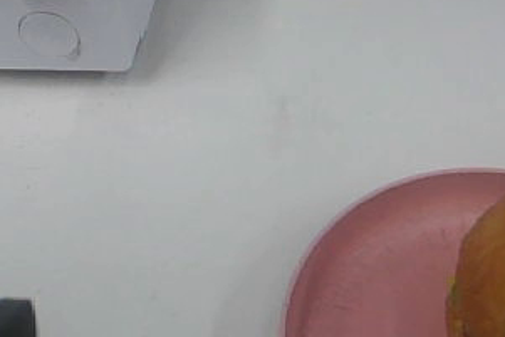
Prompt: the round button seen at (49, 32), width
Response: 3.4 cm

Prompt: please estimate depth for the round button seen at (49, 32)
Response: 50.0 cm

